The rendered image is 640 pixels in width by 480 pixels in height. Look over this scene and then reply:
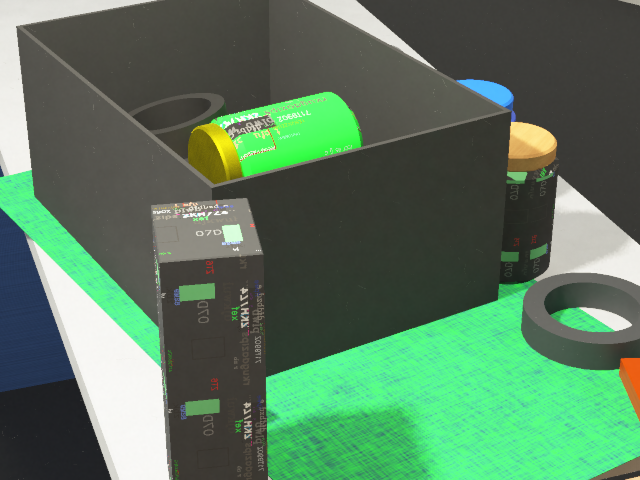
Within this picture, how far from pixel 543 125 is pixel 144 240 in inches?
100.48

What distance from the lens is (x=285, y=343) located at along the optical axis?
104.7 cm

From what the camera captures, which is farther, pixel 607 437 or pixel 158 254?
pixel 607 437

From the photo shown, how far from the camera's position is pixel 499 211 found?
3.640 ft

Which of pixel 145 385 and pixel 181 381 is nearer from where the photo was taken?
pixel 181 381

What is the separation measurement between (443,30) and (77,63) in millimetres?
2959

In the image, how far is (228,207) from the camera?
85.7cm

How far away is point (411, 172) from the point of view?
1043mm

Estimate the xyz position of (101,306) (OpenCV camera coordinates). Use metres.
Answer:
(-0.180, 0.055, 1.142)

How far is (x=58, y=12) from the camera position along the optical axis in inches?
70.17

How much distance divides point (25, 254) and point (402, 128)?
51.54 inches

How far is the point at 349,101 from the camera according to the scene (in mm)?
1274

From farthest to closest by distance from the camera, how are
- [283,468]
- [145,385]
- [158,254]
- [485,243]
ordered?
[485,243] > [145,385] > [283,468] > [158,254]

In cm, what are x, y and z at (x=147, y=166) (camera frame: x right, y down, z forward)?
(-13.0, -5.5, 104.6)

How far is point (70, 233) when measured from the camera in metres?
1.250

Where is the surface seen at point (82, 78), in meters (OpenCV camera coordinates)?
(-0.193, -0.131, 1.128)

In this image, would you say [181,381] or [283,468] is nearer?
[181,381]

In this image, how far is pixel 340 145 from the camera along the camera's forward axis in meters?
1.142

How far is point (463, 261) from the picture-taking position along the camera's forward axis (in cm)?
111.1

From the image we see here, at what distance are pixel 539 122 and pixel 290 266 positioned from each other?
2.610 m

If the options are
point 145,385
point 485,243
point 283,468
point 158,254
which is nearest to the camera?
point 158,254

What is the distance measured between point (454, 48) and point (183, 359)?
3.273 meters

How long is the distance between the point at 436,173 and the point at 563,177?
2.258 m
